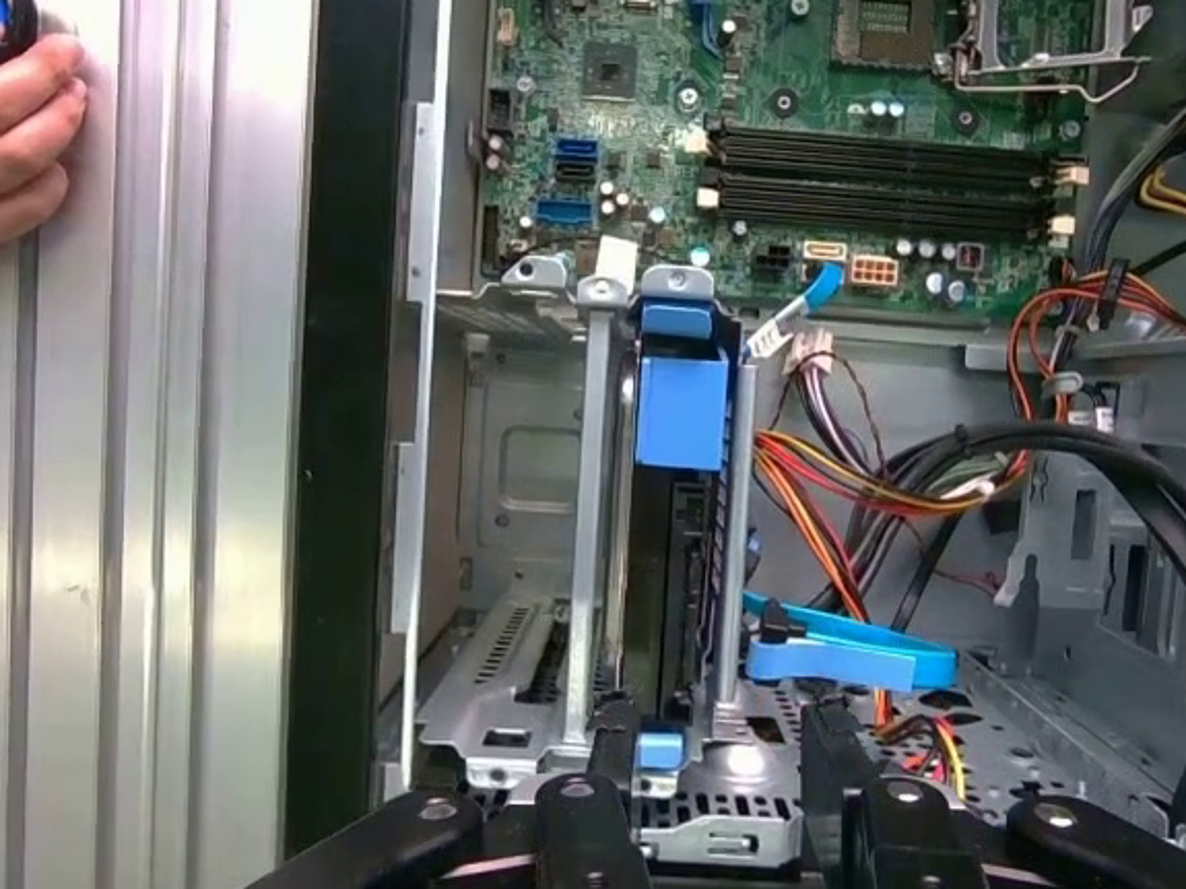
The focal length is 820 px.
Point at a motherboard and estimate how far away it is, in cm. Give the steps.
Pixel: (735, 102)
Endpoints: (483, 126), (1083, 126)
Apparent size = 1083 - 483 = 600 px
Real size ≈ 24.5 cm
Depth = focal length * real size / apparent size = 820 * 24.5 / 600 = 33.5 cm
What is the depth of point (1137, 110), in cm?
34.3
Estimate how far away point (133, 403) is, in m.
0.35
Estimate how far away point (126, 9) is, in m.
0.34
